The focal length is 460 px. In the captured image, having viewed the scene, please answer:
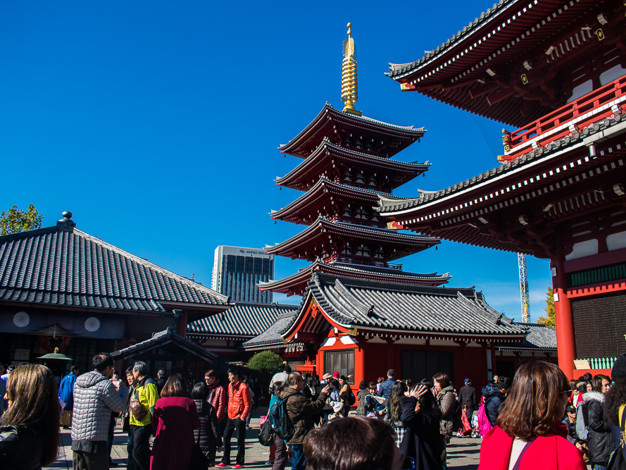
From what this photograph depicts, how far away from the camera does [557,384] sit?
2502 mm

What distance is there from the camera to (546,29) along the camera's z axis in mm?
9579

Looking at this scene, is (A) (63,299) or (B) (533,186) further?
(A) (63,299)

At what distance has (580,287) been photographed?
9921 mm

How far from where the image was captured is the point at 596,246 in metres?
9.74

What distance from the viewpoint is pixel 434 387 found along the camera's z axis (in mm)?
6865

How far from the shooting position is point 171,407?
523 cm

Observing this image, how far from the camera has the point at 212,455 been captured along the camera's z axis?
21.1ft

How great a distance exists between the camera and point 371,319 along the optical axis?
14054 millimetres

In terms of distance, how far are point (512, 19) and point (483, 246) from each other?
5.75 meters

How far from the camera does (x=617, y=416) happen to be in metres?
3.46

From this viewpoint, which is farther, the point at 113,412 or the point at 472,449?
the point at 472,449

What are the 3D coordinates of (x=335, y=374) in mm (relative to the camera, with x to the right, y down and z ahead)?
(604, 3715, 12335)

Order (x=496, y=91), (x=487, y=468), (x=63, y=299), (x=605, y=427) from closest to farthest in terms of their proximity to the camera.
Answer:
1. (x=487, y=468)
2. (x=605, y=427)
3. (x=496, y=91)
4. (x=63, y=299)

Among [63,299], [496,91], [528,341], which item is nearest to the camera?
[496,91]

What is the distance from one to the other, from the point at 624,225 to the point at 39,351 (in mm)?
16952

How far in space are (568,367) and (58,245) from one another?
1685 cm

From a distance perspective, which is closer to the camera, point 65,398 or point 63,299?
point 65,398

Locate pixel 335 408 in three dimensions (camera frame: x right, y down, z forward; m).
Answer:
(0.39, 2.97, 7.94)

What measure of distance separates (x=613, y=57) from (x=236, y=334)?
23.2 meters

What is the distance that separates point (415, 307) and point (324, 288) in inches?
131

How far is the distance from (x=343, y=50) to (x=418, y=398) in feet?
103

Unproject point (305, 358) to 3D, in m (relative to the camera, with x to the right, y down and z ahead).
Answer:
(-0.30, 5.29, 19.88)
